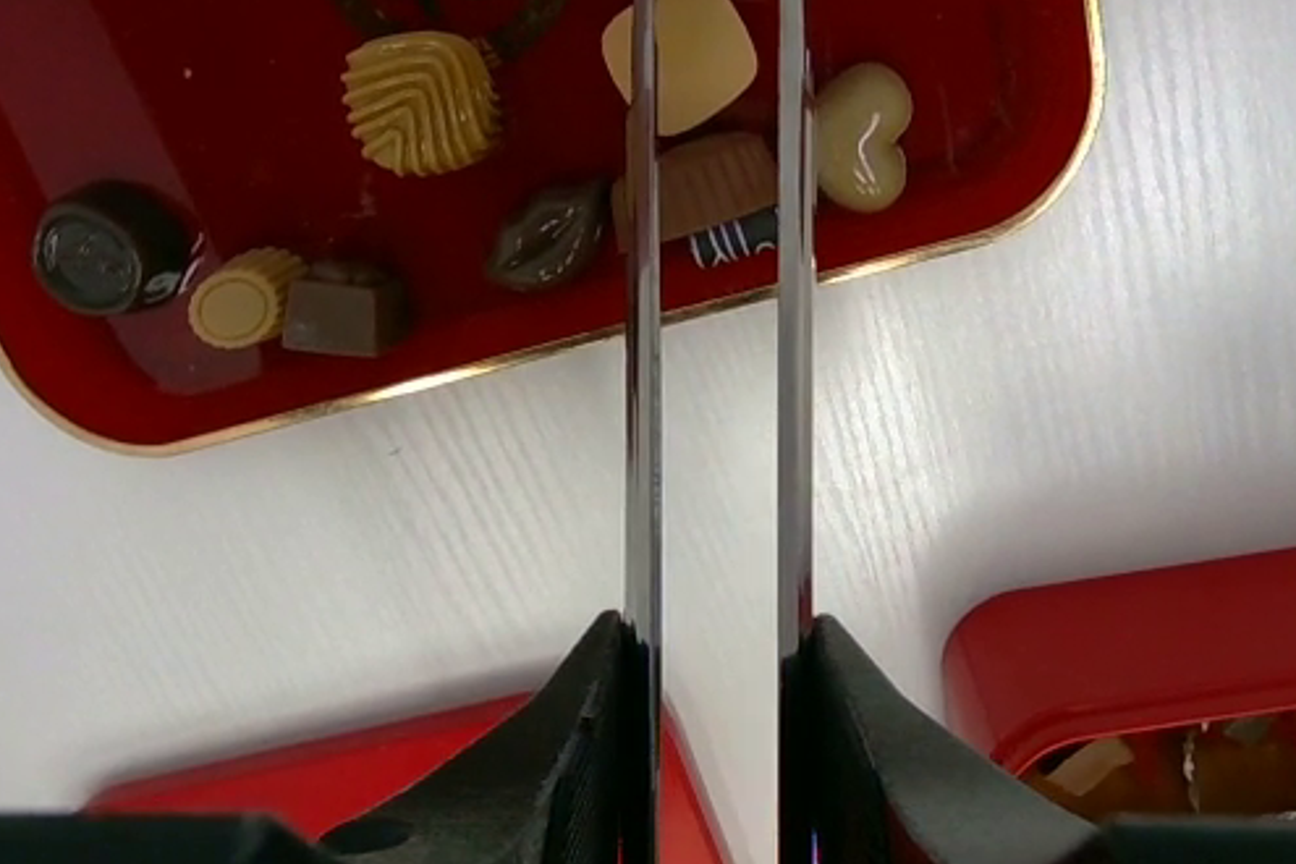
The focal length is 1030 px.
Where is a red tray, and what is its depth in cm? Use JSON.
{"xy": [6, 37], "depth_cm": 21.2}
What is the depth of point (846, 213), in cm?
21.9
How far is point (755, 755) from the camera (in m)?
0.29
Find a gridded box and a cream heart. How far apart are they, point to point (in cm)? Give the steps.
Gridded box: pixel (1263, 640), depth ≈ 22.5 cm
Cream heart: pixel (862, 134), depth ≈ 20.7 cm
Offset in the image plane ≈ 13.8 cm
Depth offset = 22.5 - 20.7 = 1.8 cm
Distance = √(offset in the image plane² + depth offset²) = √(13.8² + 1.8²) = 13.9 cm
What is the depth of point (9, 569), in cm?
26.5
